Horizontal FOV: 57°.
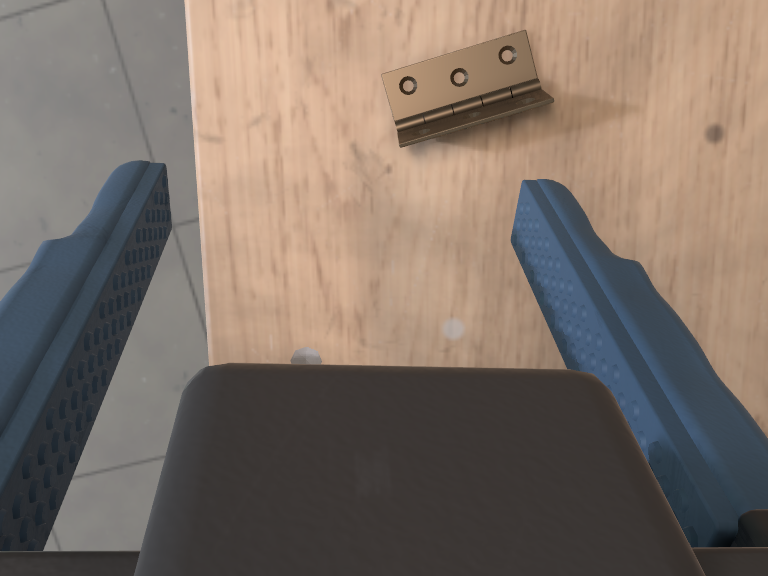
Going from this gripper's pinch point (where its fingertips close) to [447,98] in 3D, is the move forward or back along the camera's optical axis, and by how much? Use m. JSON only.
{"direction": "forward", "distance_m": 0.139}

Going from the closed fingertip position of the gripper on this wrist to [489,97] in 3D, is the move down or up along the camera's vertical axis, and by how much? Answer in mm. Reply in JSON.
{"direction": "up", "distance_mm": 61}

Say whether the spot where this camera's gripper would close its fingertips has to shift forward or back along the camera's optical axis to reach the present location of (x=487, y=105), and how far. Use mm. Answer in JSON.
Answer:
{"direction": "forward", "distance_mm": 135}

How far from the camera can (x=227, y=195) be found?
0.322 meters

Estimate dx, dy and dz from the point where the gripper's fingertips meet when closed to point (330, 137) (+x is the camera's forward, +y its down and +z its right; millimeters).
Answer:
(147, -47, -15)

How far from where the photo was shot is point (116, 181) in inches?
5.80

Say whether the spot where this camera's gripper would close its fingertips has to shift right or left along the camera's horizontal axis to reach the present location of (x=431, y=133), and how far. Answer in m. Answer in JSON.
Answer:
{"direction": "right", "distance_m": 0.028}

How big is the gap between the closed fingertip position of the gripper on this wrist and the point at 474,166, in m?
0.157

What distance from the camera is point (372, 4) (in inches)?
11.94

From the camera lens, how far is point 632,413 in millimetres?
104

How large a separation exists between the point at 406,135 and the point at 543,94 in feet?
0.191

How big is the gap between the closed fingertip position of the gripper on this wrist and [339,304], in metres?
0.163

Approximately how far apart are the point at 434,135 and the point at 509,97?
0.041m

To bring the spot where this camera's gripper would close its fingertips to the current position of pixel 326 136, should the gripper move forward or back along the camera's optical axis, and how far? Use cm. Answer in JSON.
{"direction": "forward", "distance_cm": 14.7}

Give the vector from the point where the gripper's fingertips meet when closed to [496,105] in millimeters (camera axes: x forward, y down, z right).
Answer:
(130, -56, 56)

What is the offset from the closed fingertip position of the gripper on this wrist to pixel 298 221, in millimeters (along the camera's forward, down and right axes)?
(155, -10, -30)

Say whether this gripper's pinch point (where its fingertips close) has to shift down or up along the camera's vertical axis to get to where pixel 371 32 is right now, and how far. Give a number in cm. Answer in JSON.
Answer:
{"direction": "up", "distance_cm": 9.0}

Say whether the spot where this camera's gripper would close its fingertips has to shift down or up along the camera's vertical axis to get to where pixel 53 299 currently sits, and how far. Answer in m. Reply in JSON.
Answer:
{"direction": "down", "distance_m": 0.022}

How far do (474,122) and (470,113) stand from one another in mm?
15

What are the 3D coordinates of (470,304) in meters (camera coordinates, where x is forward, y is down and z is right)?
(0.324, 0.008, 0.040)
